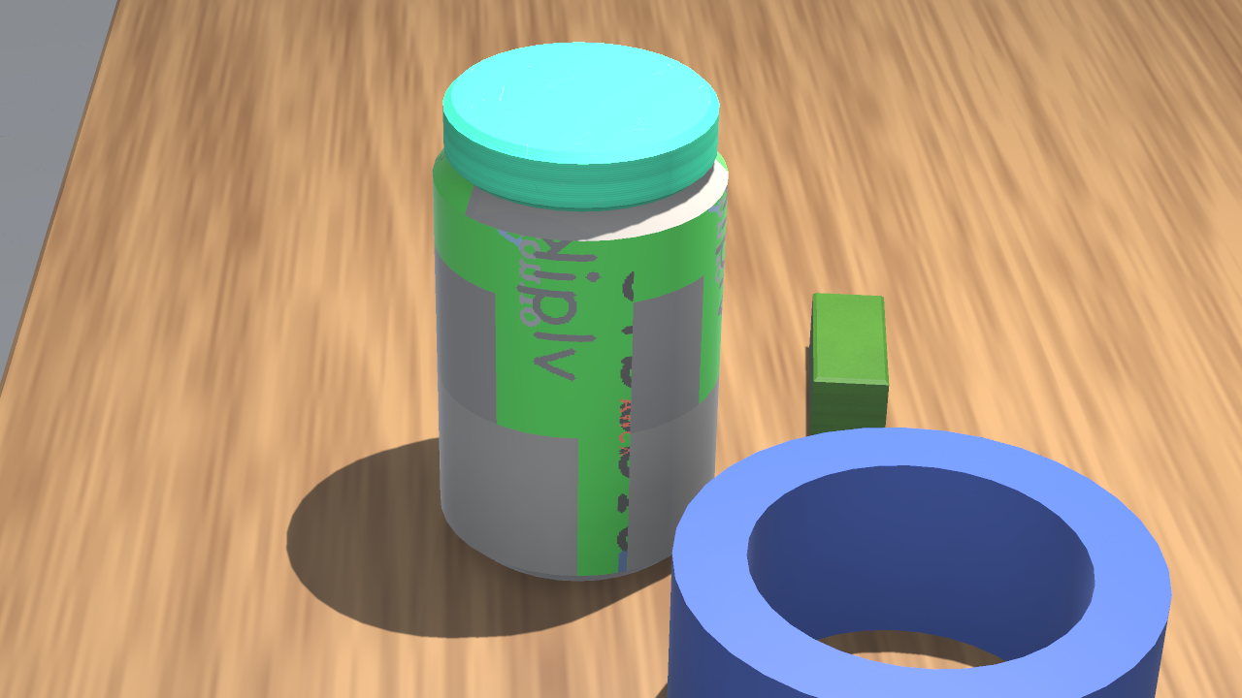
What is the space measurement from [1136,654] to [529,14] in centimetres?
47.1

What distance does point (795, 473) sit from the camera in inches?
22.08

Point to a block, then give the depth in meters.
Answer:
(847, 363), 0.658 meters

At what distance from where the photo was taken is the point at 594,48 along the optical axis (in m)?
0.591

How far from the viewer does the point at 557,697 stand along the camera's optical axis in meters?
0.565

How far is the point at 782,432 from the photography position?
665 millimetres

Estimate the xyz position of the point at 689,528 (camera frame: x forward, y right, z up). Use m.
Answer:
(0.541, 0.015, -0.040)

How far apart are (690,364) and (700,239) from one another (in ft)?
0.109

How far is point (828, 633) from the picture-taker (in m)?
0.586

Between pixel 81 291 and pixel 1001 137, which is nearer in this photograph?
pixel 81 291

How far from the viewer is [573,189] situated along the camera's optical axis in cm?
54.5

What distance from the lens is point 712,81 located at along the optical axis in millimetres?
862

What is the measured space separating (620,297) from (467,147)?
0.161ft

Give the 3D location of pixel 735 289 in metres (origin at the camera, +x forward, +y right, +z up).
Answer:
(0.733, 0.035, 0.018)

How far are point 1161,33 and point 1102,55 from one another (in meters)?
0.034

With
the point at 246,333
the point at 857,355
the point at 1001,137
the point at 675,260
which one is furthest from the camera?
the point at 1001,137

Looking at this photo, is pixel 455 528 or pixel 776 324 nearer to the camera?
pixel 455 528

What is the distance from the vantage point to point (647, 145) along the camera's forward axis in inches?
21.48
